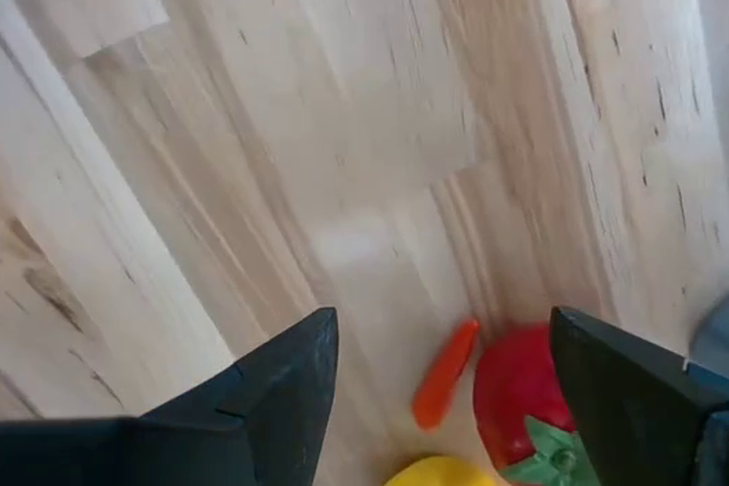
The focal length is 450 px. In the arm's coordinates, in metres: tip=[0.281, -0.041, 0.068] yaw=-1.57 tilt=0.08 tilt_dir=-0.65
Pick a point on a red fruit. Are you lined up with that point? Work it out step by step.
Red fruit: at (517, 391)
Going straight down, the gripper lands at: (427, 239)
Gap right in the image ≈ 0.029 m
Gap up in the image ≈ -0.044 m
Image right, in the arm's axes = (cos(yaw), sin(yaw)) = (cos(-1.57), sin(-1.57)) = (0.001, -1.000)
Image up, in the arm's axes = (-sin(yaw), cos(yaw)) = (1.000, 0.001)
Move = gap right × image right + gap up × image up = 0.029 × (0.001, -1.000) + (-0.044) × (1.000, 0.001) = (-0.044, -0.029) m
New position = tip + move = (0.281, -0.041) + (-0.044, -0.029) = (0.237, -0.070) m
Distance to move = √((-0.044)² + (-0.029)²) = 0.053 m
Lined up (within 0.02 m)? 0.053 ≥ 0.02, so no
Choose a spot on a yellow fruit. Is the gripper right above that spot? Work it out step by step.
Yellow fruit: at (439, 477)
Going straight down, the gripper lands at: (427, 239)
Gap right in the image ≈ 0.006 m
Gap up in the image ≈ -0.104 m
Image right, in the arm's axes = (cos(yaw), sin(yaw)) = (cos(-1.57), sin(-1.57)) = (0.001, -1.000)
Image up, in the arm's axes = (-sin(yaw), cos(yaw)) = (1.000, 0.001)
Move = gap right × image right + gap up × image up = 0.006 × (0.001, -1.000) + (-0.104) × (1.000, 0.001) = (-0.104, -0.006) m
New position = tip + move = (0.281, -0.041) + (-0.104, -0.006) = (0.177, -0.047) m
Distance to move = √((-0.104)² + (-0.006)²) = 0.104 m
Lined up (within 0.02 m)? 0.104 ≥ 0.02, so no
